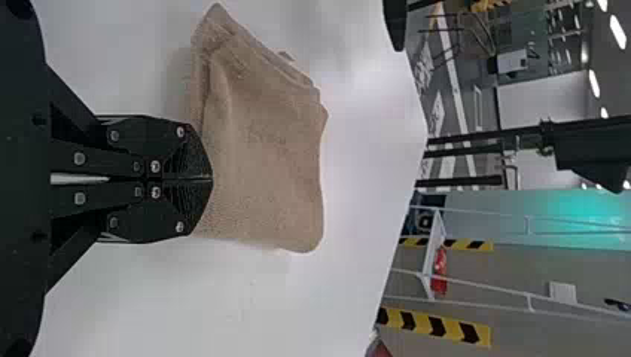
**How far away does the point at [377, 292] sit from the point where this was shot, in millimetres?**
598 millimetres.

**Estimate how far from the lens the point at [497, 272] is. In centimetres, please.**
210.6 centimetres.

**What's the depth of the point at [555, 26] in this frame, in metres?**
6.853 metres.

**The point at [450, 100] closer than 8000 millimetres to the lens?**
Yes.

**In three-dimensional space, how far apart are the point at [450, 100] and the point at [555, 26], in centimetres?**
404.8 centimetres.

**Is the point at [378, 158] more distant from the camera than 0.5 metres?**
Yes.

